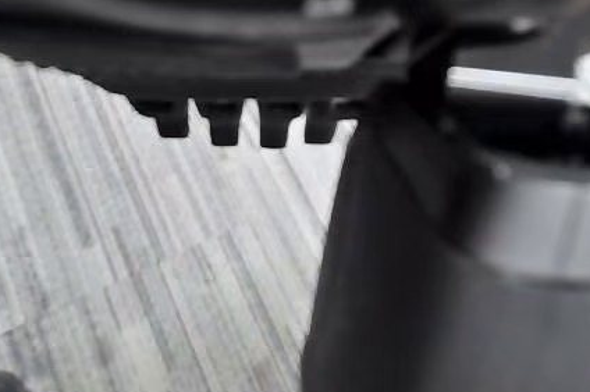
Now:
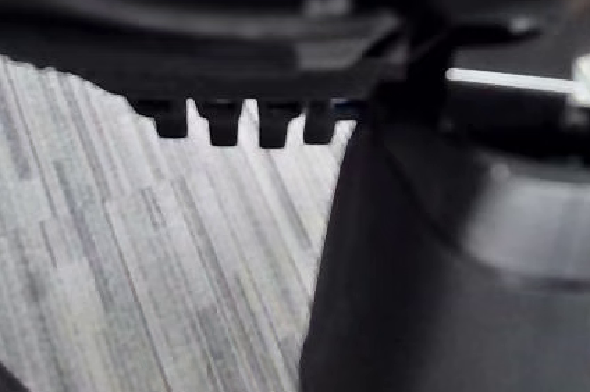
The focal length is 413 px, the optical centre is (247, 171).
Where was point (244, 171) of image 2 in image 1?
[286, 220]
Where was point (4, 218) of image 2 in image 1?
[72, 286]
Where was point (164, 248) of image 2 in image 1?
[217, 304]
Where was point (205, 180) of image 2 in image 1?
[249, 232]
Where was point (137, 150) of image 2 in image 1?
[185, 209]
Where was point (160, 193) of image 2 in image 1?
[209, 250]
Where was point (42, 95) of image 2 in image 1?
[97, 163]
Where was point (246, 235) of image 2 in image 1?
[295, 286]
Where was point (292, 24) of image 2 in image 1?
on the gripper
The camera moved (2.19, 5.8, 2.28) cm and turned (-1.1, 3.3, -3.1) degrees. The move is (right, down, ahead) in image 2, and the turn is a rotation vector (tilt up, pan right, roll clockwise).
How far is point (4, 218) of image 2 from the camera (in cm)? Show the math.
In image 1: (72, 286)
Lens distortion: small
Corrected for the turn = (72, 286) rotated by (1.1, -3.3, 3.1) degrees = (38, 270)
Parallax in y = 270 - 218 = 52 px
Pixels from centre = 270 - 171 = 99 px
Depth = (focal length * move down - pixels from centre * move ahead) / parallax = (413 * 5.8 - 99 * 2.28) / 52 = (2395.4 - 225.72) / 52 = 2169.68 / 52 = 41.7 cm
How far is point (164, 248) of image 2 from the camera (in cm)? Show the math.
In image 1: (217, 304)
Lens distortion: small
Corrected for the turn = (217, 304) rotated by (1.1, -3.3, 3.1) degrees = (186, 294)
Parallax in y = 294 - 248 = 46 px
Pixels from centre = 294 - 171 = 123 px
Depth = (focal length * move down - pixels from centre * move ahead) / parallax = (413 * 5.8 - 123 * 2.28) / 46 = (2395.4 - 280.44) / 46 = 2114.96 / 46 = 46.0 cm
